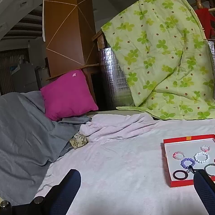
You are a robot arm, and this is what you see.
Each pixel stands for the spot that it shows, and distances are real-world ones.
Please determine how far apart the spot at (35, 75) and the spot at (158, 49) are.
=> Approximately 441.1 centimeters
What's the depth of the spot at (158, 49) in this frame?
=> Approximately 99.1 centimeters
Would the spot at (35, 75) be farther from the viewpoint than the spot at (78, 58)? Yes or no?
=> Yes
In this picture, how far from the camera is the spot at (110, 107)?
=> Approximately 135.4 centimeters
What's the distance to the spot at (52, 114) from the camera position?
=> Approximately 92.4 centimeters
